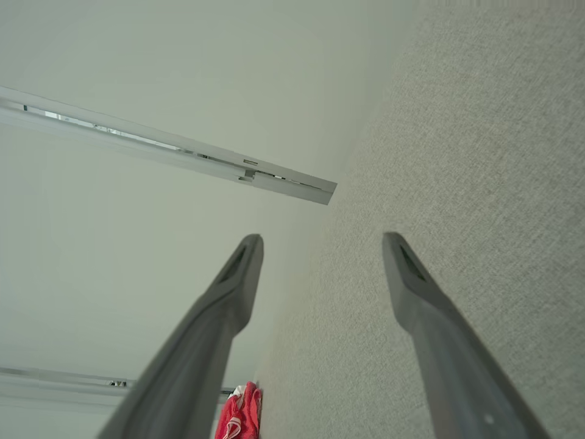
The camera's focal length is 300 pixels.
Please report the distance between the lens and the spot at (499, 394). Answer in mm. The depth is 54 millimeters.
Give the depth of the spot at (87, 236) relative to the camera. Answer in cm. 86.2 centimeters, roughly.
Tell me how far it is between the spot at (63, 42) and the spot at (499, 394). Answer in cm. They're about 85.7 centimeters apart.
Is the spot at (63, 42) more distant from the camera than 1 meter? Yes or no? No.
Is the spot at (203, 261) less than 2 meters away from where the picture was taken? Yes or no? Yes.
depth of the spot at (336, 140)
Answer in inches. 29.9 inches or so.
